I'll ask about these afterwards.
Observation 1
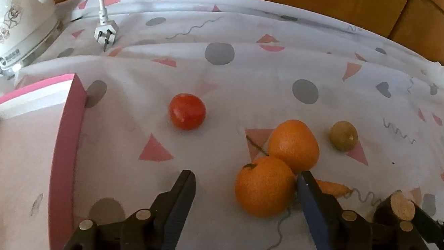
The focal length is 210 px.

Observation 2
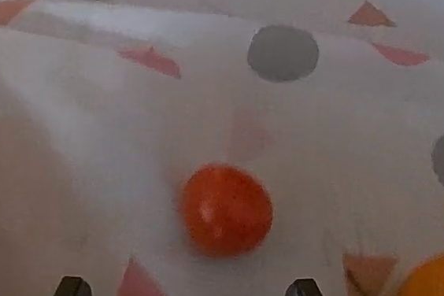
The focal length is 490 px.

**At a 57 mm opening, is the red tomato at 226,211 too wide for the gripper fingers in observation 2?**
no

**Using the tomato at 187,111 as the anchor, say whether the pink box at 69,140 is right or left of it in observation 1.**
left

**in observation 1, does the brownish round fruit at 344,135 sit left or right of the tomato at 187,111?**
right

